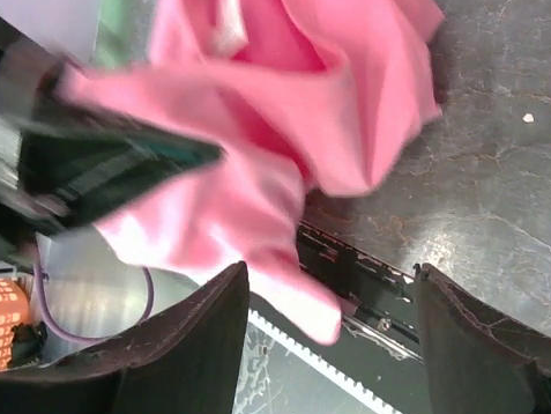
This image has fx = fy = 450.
How big is the gap between the gripper tips and the pink fabric at (348,42)? -> around 19.2 cm
